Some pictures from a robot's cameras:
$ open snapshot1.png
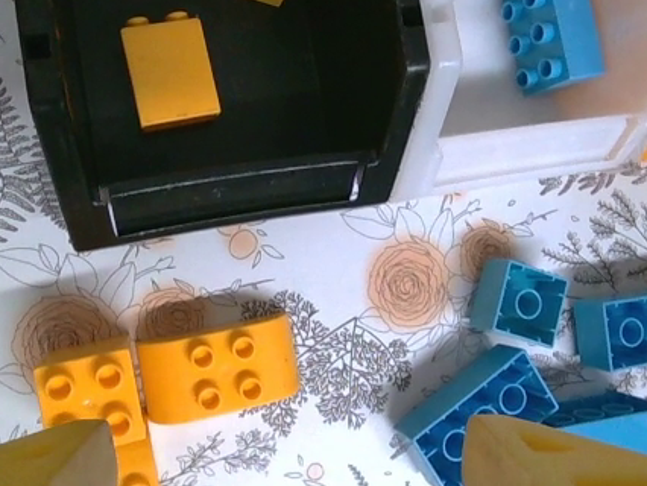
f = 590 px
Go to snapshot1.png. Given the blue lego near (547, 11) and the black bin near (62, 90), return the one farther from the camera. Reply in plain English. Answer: I'd go with the blue lego.
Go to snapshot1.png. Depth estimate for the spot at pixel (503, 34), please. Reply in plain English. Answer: It's about 28.6cm away.
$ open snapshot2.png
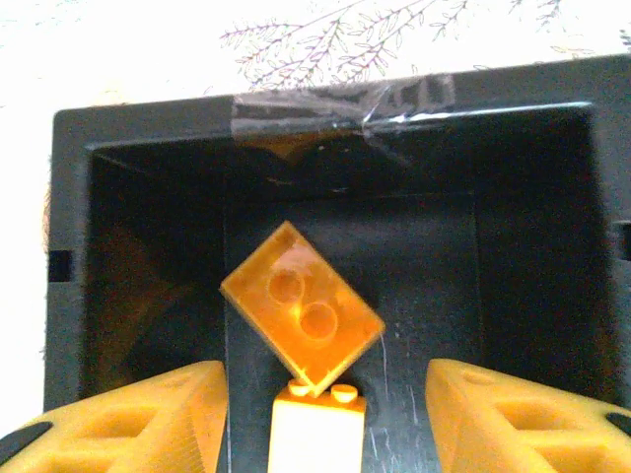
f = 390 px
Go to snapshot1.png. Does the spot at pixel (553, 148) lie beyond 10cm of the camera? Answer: Yep
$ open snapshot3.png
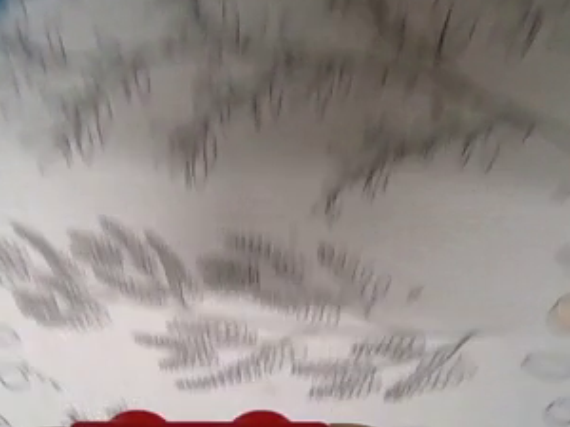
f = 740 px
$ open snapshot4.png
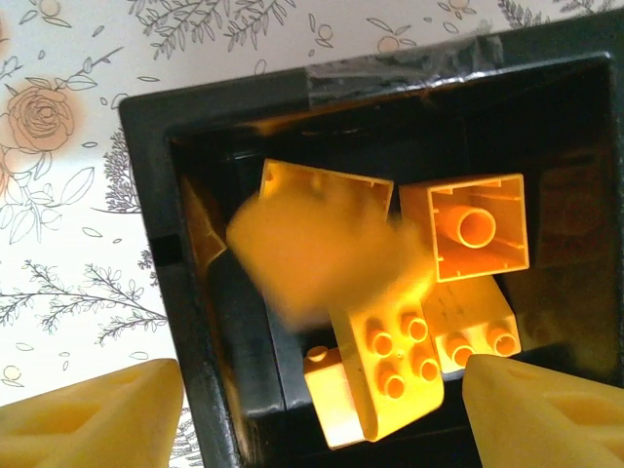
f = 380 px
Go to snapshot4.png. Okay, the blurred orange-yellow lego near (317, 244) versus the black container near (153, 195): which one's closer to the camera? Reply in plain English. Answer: The closer one is the black container.
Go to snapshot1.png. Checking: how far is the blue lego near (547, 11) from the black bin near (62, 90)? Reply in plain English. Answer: It's about 20.9cm.
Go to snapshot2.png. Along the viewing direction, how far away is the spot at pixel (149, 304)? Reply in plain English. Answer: I'd say 10.8cm.
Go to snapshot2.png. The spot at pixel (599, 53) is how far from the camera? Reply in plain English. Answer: It's about 14.5cm away.
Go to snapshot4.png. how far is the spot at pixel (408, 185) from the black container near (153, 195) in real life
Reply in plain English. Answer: ~9.9cm
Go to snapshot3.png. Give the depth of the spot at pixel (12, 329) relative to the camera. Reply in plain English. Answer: Approximately 15.5cm.
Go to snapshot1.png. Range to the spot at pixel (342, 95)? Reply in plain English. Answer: I'd estimate 23.5cm.
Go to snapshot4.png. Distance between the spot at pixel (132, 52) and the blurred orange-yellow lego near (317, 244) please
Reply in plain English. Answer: approx 11.1cm
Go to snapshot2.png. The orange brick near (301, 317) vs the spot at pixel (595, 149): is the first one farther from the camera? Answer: Yep
